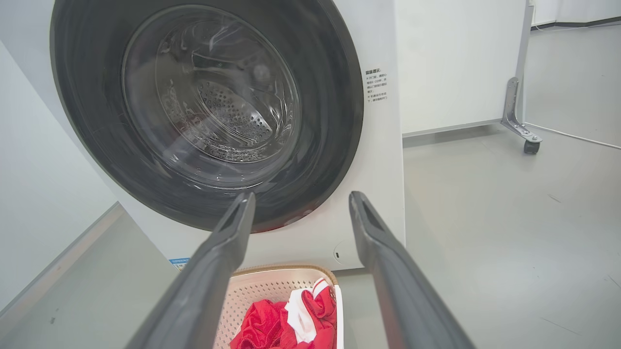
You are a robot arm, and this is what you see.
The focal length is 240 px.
* **estimated depth of pixel x=249, y=178:** 0.484 m.
* **pixel x=381, y=71-the basket seen at x=272, y=289 closer to camera:** Pixel x=381, y=71.
* **true distance pixel x=505, y=221 to the basket seen at x=272, y=289:** 0.670 m.
* **pixel x=144, y=148 camera depth:** 0.457 m.
* **pixel x=505, y=221 camera depth:** 0.672 m.
* **lens-to-pixel x=353, y=83 distance:** 0.359 m.
